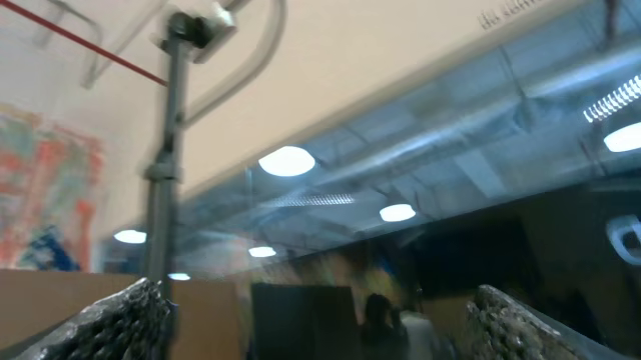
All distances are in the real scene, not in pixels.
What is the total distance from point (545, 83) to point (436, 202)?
1.309 m

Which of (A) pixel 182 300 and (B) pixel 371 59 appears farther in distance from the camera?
(B) pixel 371 59

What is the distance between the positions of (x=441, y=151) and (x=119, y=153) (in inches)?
93.96

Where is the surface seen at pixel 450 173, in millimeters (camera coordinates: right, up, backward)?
(921, 38, -2254)

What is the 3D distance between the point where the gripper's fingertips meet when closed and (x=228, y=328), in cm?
127.6

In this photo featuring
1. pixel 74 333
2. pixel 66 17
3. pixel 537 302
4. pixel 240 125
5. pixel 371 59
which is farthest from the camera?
pixel 537 302

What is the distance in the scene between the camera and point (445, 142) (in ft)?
6.383

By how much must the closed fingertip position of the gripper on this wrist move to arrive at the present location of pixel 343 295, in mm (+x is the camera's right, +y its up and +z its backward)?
(145, -631, -1756)

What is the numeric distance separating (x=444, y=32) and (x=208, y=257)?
296.0cm

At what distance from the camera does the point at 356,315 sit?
1882mm

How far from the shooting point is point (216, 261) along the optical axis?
10.747ft

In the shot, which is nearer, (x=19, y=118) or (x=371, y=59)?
(x=371, y=59)

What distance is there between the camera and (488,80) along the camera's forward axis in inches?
58.87

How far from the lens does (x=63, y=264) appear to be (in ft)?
6.874

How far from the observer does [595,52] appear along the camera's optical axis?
1324 mm

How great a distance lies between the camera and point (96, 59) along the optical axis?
232.7 cm

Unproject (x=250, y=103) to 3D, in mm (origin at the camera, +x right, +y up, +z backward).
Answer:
(-395, 448, -1927)

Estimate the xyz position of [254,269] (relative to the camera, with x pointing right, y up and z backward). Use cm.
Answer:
(-65.5, -94.7, -339.3)

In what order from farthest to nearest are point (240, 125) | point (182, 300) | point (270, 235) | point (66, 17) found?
point (270, 235)
point (66, 17)
point (240, 125)
point (182, 300)

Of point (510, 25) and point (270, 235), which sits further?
point (270, 235)

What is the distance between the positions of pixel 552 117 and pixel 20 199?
3.183 m

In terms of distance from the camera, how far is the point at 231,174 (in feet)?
7.527

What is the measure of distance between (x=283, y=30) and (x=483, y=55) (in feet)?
3.316

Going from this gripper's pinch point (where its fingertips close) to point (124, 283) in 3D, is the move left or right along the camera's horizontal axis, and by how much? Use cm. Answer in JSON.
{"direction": "left", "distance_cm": 59.2}

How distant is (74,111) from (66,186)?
2.062 feet

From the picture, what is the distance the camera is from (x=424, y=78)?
1374 millimetres

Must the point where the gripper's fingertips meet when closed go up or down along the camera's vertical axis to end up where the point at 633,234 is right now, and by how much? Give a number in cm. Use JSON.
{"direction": "down", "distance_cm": 8.8}
